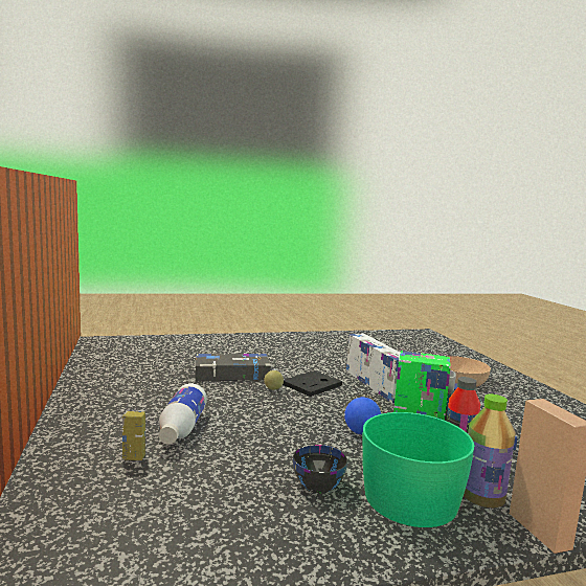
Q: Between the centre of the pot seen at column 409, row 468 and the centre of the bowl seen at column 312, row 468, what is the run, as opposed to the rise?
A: Approximately 134 mm
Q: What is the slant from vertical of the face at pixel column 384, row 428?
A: Approximately 3°
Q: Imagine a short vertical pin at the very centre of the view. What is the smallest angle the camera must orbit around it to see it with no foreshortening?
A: Approximately 10°
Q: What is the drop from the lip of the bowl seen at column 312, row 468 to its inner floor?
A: Approximately 39 mm
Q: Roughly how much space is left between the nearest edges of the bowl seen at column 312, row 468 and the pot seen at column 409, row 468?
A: Approximately 22 mm
